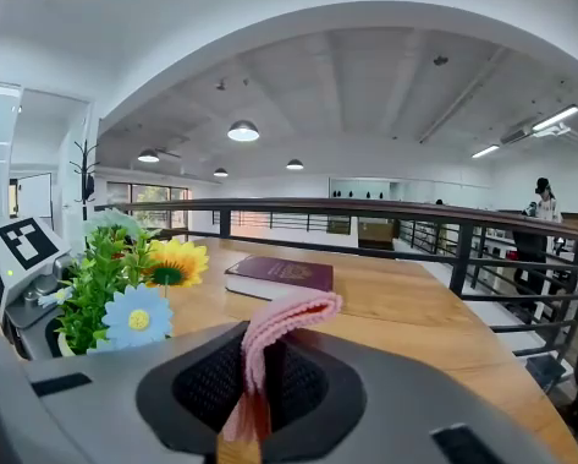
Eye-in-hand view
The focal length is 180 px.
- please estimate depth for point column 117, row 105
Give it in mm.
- ~1301 mm
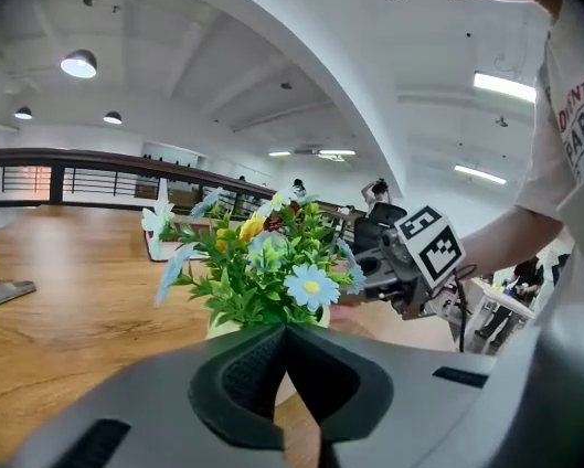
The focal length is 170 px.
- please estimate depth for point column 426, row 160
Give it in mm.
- ~3902 mm
